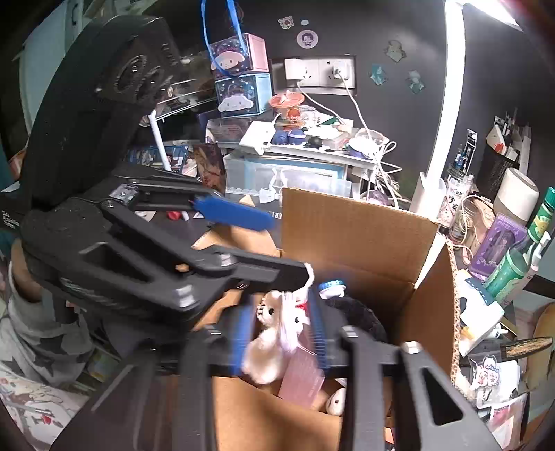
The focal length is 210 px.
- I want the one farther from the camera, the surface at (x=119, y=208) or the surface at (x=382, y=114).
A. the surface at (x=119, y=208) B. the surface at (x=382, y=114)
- B
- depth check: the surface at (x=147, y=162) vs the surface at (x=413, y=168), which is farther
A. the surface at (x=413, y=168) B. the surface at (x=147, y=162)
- B
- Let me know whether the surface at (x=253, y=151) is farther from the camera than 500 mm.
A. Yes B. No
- B
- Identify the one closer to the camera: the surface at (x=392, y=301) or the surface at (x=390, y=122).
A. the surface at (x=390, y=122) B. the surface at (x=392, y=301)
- B
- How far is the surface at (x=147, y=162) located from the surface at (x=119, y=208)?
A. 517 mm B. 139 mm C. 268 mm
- A
